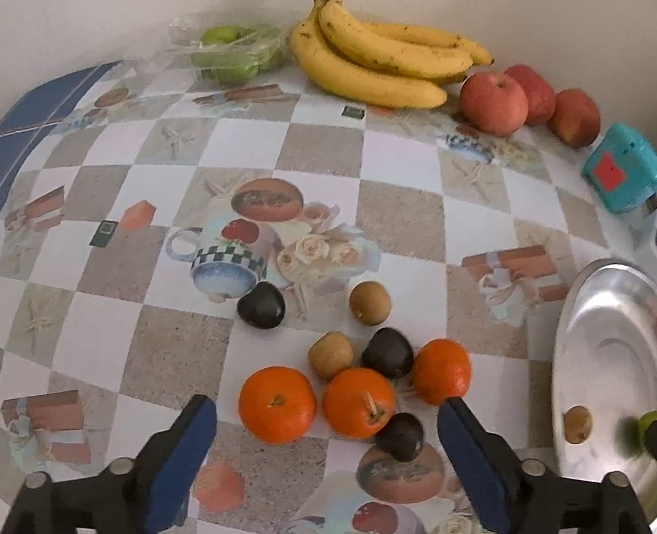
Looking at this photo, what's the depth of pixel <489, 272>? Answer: 22.1 centimetres.
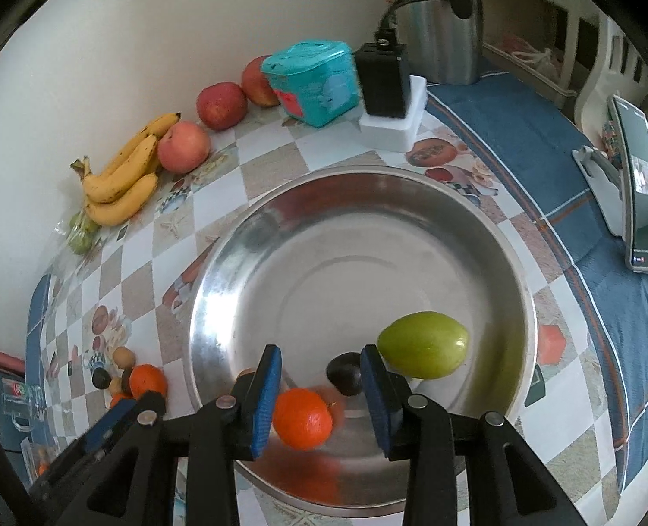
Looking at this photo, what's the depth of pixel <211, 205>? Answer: 26.2 centimetres.
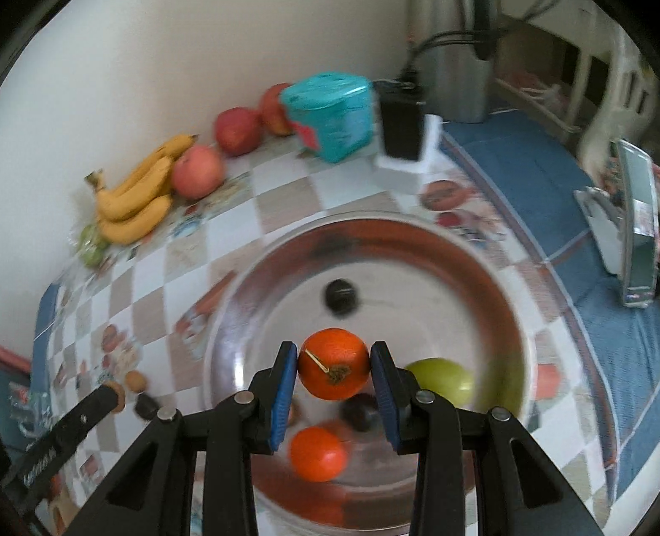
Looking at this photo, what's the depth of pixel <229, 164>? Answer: 33.2 centimetres.
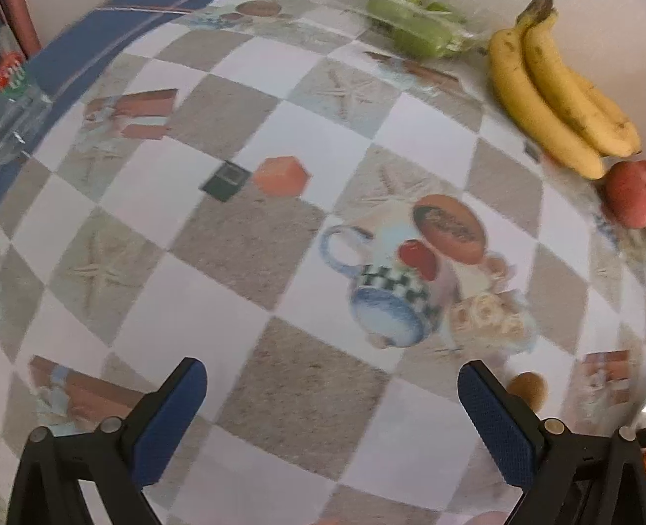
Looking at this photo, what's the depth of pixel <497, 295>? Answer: 15.9 centimetres.
